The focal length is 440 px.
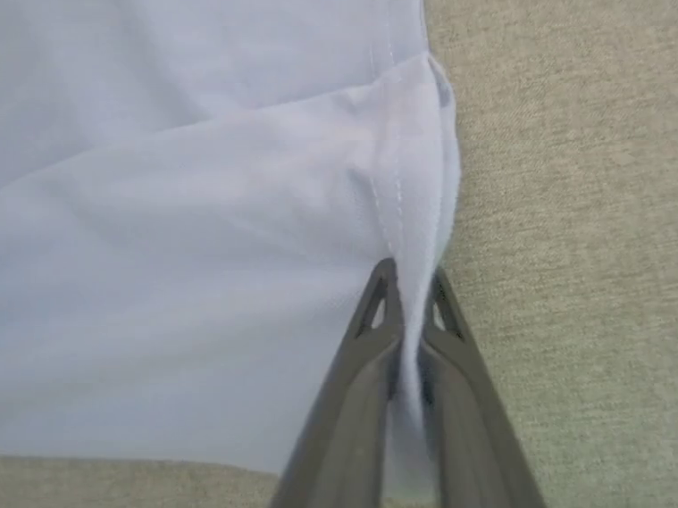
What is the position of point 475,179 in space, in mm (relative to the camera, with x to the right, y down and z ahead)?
(41, -22, 126)

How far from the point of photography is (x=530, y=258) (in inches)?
4.63

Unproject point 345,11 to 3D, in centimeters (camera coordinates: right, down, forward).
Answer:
(0.2, -8.5, 15.1)

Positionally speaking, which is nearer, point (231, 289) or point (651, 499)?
point (651, 499)

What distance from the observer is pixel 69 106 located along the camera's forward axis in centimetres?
18.1

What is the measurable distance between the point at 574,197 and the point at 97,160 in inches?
6.13

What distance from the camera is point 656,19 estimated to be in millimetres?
119

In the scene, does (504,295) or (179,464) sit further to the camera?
(179,464)

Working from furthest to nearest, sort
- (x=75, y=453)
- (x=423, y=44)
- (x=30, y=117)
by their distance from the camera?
(x=30, y=117), (x=75, y=453), (x=423, y=44)

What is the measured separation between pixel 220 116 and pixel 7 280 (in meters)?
0.10

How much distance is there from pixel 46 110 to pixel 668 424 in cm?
23.9

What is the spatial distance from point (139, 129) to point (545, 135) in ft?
0.46

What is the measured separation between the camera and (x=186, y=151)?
152mm

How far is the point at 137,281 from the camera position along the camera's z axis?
155 mm

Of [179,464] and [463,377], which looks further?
[179,464]

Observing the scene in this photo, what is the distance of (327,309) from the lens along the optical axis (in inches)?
5.15

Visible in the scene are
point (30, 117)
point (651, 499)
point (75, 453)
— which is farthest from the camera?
point (30, 117)

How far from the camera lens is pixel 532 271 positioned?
117 millimetres

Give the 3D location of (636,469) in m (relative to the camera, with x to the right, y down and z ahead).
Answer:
(0.074, 0.054, 0.104)

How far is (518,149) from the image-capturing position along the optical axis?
12.4cm

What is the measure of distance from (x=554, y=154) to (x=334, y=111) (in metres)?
0.07

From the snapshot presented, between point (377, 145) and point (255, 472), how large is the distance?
0.339 ft

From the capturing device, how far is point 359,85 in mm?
142
